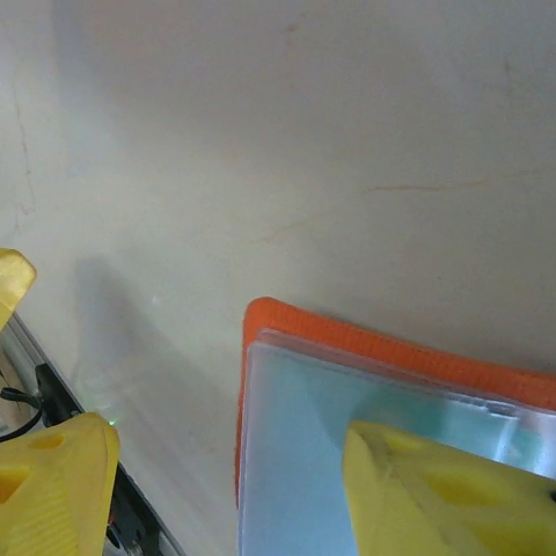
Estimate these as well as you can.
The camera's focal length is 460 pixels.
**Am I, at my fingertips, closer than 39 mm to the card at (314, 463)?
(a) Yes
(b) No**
b

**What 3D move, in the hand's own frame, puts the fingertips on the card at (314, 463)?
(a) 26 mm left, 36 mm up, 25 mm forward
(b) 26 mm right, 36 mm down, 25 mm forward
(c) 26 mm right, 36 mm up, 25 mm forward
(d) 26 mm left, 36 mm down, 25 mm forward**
b

